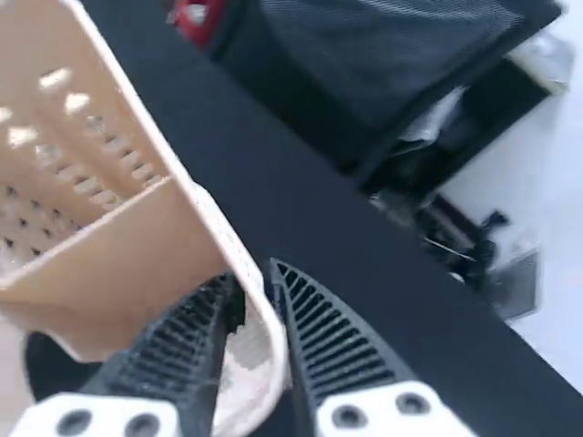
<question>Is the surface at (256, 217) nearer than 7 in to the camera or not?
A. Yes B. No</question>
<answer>B.</answer>
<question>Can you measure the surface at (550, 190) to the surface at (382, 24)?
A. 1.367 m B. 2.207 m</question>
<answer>A.</answer>
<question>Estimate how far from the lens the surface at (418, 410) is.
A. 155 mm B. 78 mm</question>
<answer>B.</answer>
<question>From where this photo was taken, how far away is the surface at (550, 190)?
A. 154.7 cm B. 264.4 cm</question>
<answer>A.</answer>
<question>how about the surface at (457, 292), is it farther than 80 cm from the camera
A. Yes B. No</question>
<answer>B.</answer>
